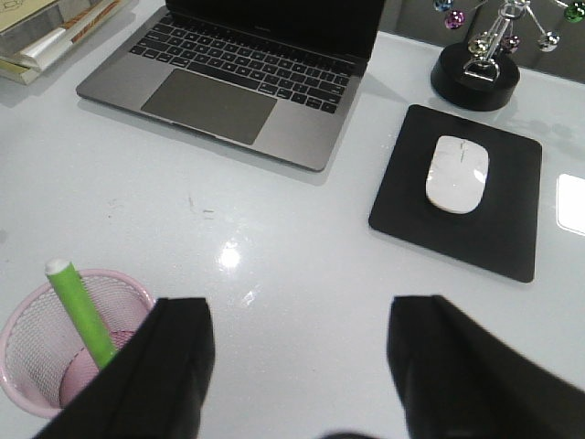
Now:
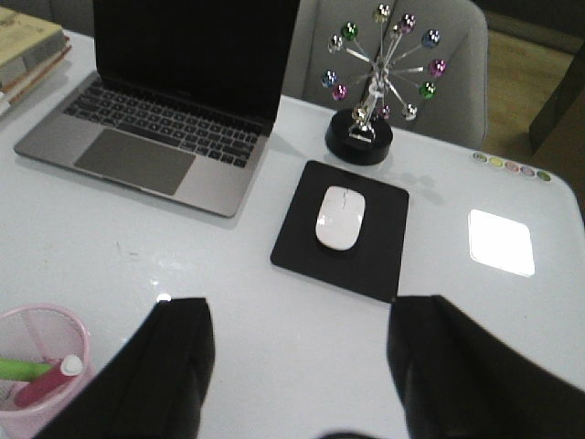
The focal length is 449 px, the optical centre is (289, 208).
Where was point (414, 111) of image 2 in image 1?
[556, 40]
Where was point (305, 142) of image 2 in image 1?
[406, 83]
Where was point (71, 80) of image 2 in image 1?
[138, 17]
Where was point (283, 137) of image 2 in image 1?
[379, 78]
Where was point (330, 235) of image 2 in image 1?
[445, 195]
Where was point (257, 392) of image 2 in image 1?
[358, 387]
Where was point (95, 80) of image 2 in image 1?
[164, 16]
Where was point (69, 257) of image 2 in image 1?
[136, 213]
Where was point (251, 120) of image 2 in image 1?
[341, 58]
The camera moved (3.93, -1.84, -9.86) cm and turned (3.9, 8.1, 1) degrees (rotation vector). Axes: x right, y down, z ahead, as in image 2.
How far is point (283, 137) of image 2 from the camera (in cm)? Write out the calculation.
Same point in image 1: (379, 78)
Lens distortion: small
With the camera's turn undone = (379, 78) rotated by (-3.9, -8.1, -1) degrees = (311, 112)
Disparity in x = 311 − 283 = 28 px
Pixels from centre = 311 − 289 = 22 px
Depth = (focal length × move right − pixels from centre × move ahead) / disparity = (449 × 3.93 − 22 × (-9.86)) / 28 = (1764.57 − (-216.92)) / 28 = 1981.49 / 28 = 70.8 cm
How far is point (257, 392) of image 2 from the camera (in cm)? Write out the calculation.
Same point in image 1: (358, 387)
Lens distortion: small
With the camera's turn undone = (358, 387) rotated by (-3.9, -8.1, -1) degrees = (298, 420)
Disparity in x = 298 − 257 = 41 px
Pixels from centre = 298 − 289 = 9 px
Depth = (focal length × move right − pixels from centre × move ahead) / disparity = (449 × 3.93 − 9 × (-9.86)) / 41 = (1764.57 − (-88.74)) / 41 = 1853.31 / 41 = 45.2 cm
